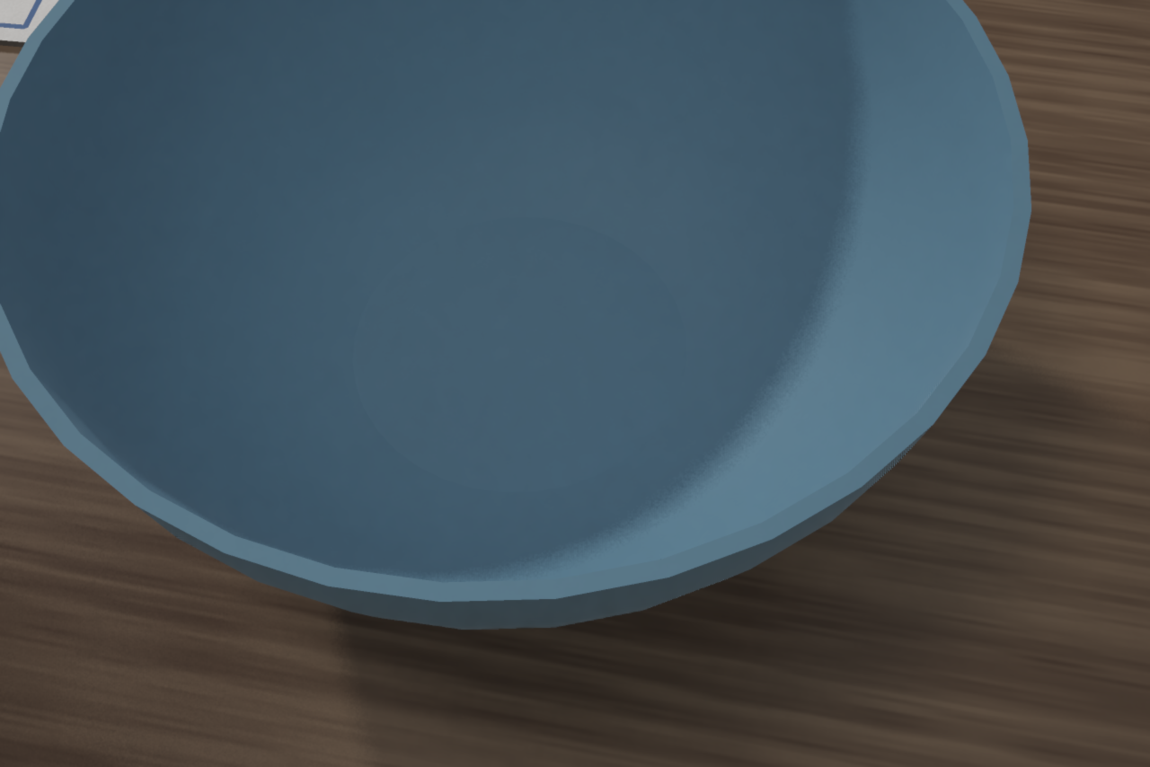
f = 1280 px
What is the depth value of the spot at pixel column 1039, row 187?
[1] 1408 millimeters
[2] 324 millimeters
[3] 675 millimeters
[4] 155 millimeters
[2] 324 millimeters
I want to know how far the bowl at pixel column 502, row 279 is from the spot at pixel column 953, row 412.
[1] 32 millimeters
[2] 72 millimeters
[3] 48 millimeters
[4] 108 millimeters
[4] 108 millimeters
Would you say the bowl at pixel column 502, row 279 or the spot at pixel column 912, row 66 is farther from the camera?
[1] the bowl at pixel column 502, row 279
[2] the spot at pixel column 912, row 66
[1] the bowl at pixel column 502, row 279
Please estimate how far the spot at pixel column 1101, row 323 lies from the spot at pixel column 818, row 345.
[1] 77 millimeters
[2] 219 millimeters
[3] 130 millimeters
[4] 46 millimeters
[1] 77 millimeters
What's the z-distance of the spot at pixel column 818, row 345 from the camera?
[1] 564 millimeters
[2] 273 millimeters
[2] 273 millimeters
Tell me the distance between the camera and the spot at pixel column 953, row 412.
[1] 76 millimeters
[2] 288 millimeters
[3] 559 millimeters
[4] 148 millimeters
[2] 288 millimeters
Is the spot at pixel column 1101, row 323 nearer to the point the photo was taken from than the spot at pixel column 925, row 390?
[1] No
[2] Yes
[1] No
